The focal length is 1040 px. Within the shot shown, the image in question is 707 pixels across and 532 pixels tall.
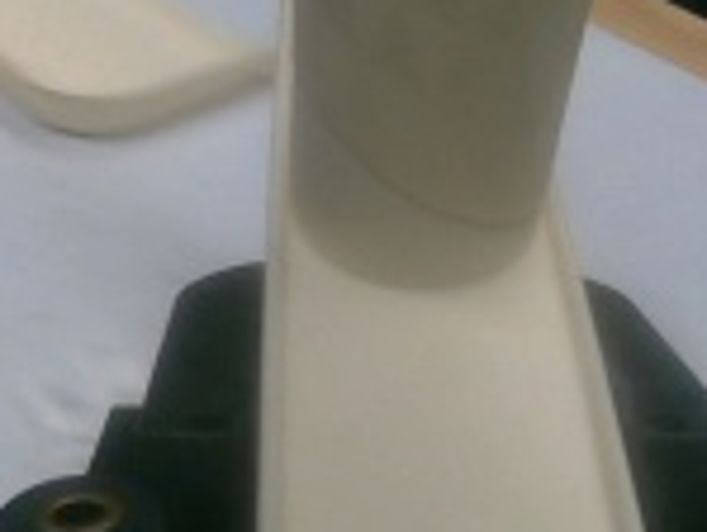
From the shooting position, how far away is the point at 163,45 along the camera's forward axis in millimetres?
431

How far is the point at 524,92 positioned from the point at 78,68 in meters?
0.353

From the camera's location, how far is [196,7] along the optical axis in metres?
0.466

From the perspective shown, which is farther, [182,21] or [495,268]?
[182,21]

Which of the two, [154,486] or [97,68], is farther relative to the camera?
[97,68]

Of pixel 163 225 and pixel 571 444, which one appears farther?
pixel 163 225

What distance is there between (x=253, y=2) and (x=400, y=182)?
0.405 m

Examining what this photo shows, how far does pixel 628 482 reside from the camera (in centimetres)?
7.8

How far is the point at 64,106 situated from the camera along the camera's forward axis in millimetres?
370

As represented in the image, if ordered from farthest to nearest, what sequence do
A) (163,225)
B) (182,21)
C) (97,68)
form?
(182,21) → (97,68) → (163,225)

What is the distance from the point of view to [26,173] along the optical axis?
36.0 cm

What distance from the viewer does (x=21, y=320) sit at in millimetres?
305

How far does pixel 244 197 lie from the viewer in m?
0.365

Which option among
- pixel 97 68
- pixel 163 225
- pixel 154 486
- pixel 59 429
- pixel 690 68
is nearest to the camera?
pixel 154 486

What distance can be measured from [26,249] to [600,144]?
23.0 cm

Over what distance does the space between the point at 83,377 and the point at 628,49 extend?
315 millimetres

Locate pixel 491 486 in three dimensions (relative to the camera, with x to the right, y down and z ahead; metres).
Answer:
(0.010, 0.017, 0.079)

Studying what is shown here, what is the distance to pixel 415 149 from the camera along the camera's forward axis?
0.089m

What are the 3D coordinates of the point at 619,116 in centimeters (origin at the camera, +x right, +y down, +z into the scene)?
(11.1, -6.2, 44.3)

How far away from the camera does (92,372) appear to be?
11.51 inches

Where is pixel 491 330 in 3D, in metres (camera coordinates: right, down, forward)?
(0.012, 0.006, 0.089)

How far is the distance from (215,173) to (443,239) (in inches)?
11.36

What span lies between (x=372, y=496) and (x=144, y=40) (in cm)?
38.4
